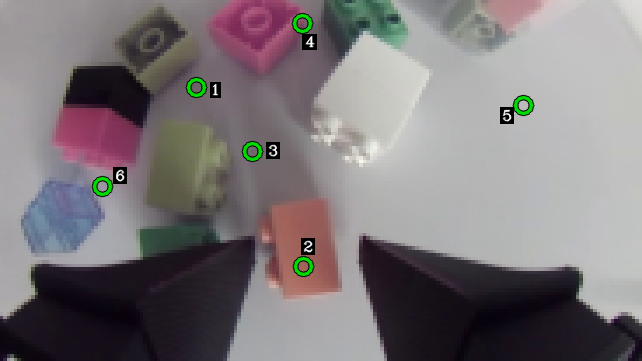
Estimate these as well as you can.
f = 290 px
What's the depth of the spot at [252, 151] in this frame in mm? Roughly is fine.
Approx. 124 mm.
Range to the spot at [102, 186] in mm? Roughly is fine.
Approx. 115 mm.
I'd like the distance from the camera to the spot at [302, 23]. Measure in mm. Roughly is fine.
Approx. 120 mm.
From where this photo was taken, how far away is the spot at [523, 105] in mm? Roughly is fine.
Approx. 143 mm.
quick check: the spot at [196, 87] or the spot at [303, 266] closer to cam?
The spot at [303, 266].
